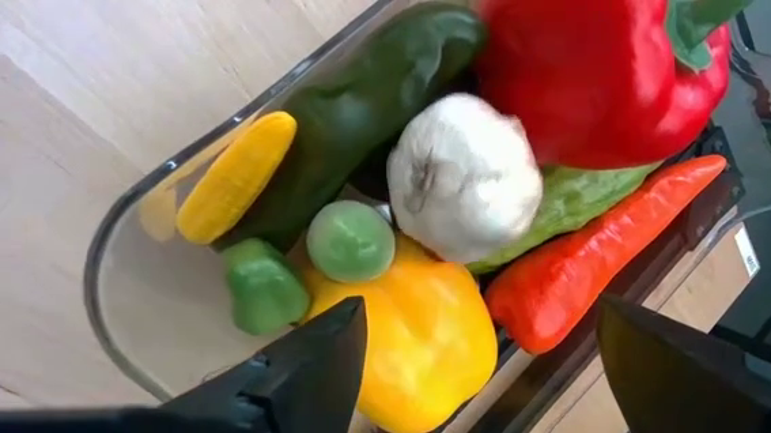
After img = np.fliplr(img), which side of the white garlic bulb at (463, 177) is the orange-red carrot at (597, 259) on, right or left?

left

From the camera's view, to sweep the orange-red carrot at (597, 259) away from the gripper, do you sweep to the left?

no

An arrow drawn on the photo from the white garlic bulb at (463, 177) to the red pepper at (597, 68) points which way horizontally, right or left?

right

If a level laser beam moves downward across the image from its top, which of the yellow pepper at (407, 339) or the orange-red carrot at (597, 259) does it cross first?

the orange-red carrot

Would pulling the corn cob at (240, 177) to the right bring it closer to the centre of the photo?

yes

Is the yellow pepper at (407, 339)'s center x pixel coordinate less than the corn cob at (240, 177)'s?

no

